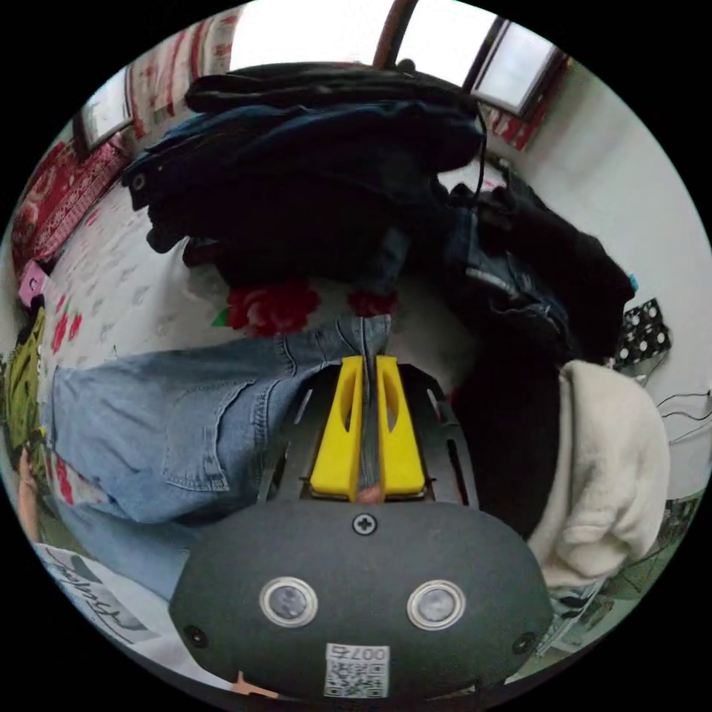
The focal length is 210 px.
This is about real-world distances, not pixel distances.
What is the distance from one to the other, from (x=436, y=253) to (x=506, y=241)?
0.344 feet

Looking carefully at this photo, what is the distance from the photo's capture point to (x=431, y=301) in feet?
1.16

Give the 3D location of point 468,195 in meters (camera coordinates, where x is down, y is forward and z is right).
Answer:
(-0.291, 0.254, 0.193)

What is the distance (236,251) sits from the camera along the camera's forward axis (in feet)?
0.84

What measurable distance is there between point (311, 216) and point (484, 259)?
22.3 centimetres

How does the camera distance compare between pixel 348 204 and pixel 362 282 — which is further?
pixel 362 282

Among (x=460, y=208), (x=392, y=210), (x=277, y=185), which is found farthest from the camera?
(x=460, y=208)

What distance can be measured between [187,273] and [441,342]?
0.50 meters

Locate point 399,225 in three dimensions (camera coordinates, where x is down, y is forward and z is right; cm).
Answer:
(-16.2, 20.6, 5.1)

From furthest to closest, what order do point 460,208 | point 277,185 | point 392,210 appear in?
point 460,208 > point 392,210 > point 277,185

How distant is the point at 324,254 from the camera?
0.764 ft

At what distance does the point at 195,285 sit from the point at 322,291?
247 millimetres

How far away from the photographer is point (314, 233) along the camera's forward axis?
0.674 ft

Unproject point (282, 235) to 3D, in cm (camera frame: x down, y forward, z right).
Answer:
(-15.2, 20.7, -8.6)

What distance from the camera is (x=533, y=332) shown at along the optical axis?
0.21 metres

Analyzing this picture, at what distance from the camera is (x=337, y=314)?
0.32 m

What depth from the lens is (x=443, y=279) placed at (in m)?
0.28

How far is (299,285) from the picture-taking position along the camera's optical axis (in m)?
0.33

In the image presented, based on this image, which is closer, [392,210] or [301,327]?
[392,210]

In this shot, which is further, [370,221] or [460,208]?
[460,208]

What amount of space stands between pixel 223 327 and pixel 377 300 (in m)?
0.26

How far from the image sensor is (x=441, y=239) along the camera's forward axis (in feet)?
0.79

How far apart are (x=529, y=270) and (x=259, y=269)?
0.39 metres
